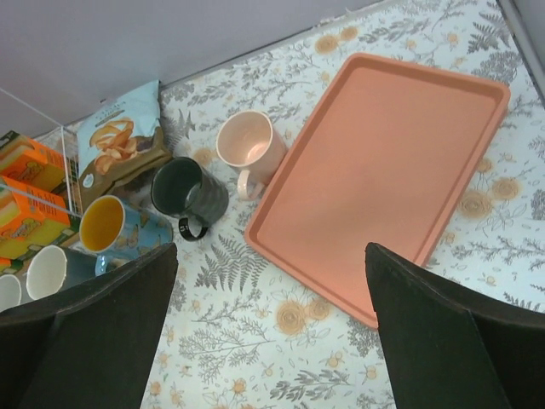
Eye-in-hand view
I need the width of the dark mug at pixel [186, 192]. 115 millimetres
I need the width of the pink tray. 234 millimetres
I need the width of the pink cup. 89 millimetres
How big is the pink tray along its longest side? 336 millimetres
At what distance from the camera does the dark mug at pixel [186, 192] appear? 542 millimetres
